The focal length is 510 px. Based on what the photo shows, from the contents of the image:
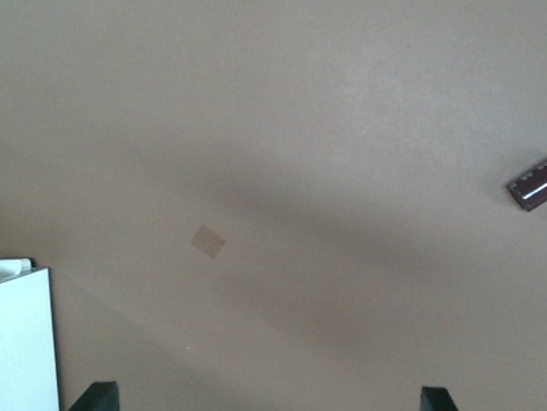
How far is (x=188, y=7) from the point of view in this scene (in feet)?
1.639

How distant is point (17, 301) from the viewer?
50.9cm

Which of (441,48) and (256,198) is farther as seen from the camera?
(256,198)

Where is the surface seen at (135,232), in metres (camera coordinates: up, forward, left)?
(-0.028, 0.538, 0.141)

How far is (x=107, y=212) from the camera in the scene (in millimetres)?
542

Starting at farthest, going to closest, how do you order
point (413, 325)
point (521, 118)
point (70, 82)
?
point (70, 82) > point (413, 325) > point (521, 118)

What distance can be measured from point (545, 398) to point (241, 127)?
15.43 inches

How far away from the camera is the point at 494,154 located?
1.496 feet

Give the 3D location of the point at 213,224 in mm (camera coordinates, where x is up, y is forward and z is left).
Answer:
(-19, 520, 59)

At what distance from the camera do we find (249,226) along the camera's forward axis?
1.679ft

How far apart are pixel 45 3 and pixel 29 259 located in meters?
0.266

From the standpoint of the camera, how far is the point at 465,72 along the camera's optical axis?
453mm

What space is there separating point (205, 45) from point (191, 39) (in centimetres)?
1.6

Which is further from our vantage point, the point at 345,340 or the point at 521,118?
the point at 345,340

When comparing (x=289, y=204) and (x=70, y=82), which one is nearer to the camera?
(x=289, y=204)

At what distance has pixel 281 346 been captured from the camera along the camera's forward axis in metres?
0.520

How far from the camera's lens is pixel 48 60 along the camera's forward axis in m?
0.536

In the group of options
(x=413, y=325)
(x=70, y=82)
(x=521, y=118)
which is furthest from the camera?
(x=70, y=82)

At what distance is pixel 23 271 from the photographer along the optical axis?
54.3cm

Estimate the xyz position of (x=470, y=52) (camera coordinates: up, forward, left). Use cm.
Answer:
(13.8, 45.0, -17.8)

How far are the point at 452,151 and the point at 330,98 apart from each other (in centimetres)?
12.3

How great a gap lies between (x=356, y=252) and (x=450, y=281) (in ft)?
0.306

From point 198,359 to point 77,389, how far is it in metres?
0.146
